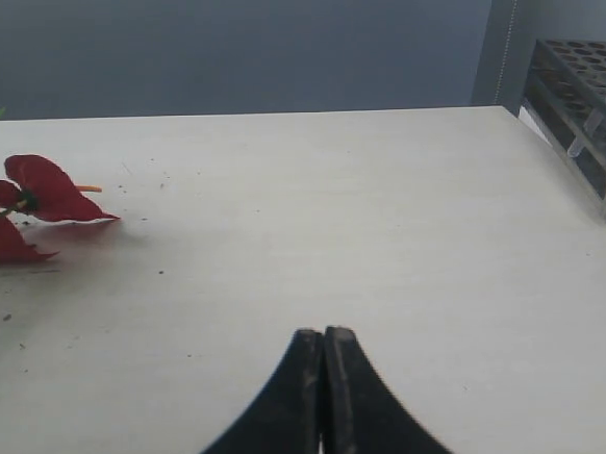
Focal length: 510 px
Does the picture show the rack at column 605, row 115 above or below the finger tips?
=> Above
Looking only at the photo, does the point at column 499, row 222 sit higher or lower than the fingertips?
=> Higher
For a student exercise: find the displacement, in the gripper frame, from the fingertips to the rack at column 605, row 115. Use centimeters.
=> Right by 25.3 cm, then up by 0.5 cm, then forward by 36.2 cm
